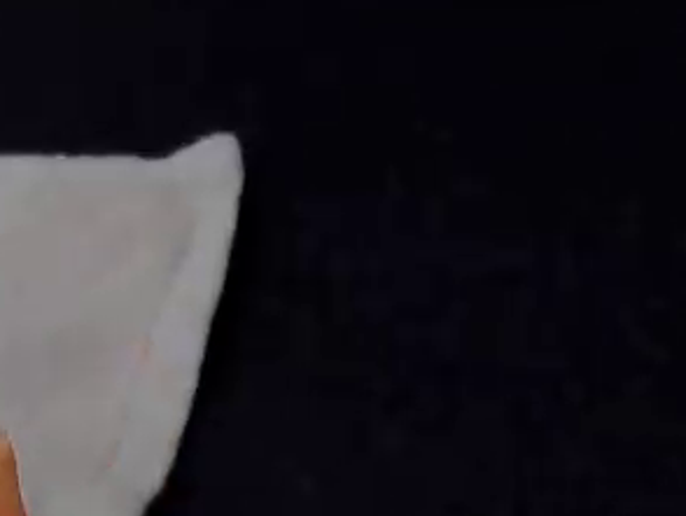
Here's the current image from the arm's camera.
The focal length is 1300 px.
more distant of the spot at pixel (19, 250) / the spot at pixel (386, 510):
the spot at pixel (19, 250)
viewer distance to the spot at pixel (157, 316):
0.289 m
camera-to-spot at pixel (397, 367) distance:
0.270 m
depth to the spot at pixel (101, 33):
0.357 m
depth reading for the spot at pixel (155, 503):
0.269 m
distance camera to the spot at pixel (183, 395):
0.276 m
